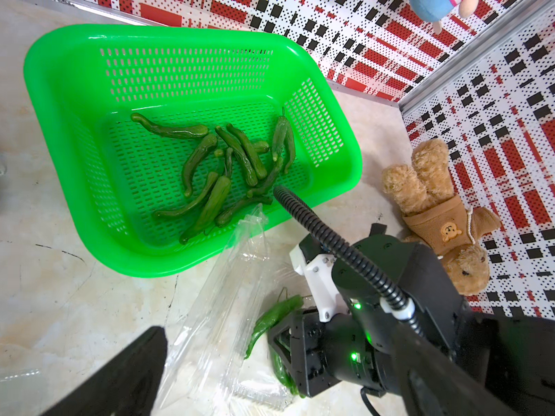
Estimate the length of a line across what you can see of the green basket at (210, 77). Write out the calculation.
Physical size ≈ 38.4 cm
Edges: (57, 172), (323, 76)
Size in pixels = √((323 - 57)² + (172 - 76)²) = 283 px
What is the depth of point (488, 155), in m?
0.572
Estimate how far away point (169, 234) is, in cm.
31.0
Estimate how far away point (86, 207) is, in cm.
20.2
